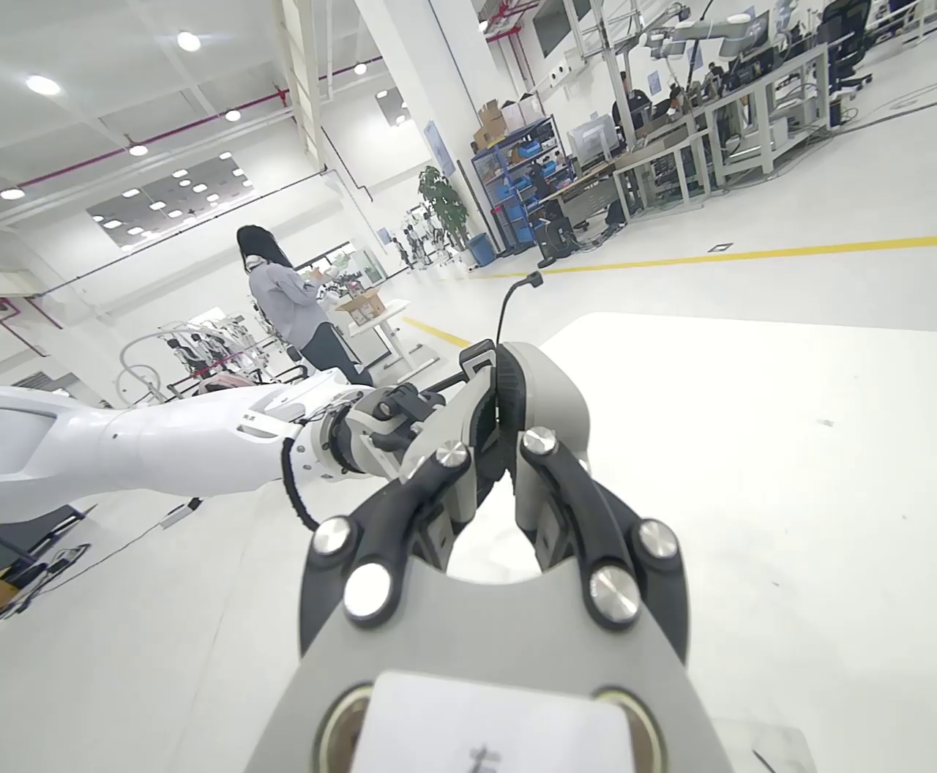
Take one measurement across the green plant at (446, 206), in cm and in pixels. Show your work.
Actual span ≈ 127.8 cm
Endpoints: (423, 170), (467, 238)
Span in pixels = sqrt((467 - 423)^2 + (238 - 170)^2) = 81 px
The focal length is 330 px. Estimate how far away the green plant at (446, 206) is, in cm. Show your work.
Distance = focal length * actual span / span in pixels = 330 * 127.8 / 81 = 520.7 cm
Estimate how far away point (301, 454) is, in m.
0.257
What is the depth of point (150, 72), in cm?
386.2
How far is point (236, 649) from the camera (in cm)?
132.4
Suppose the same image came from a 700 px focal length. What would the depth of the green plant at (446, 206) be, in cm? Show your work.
Distance = focal length * actual span / span in pixels = 700 * 127.8 / 81 = 1104.4 cm
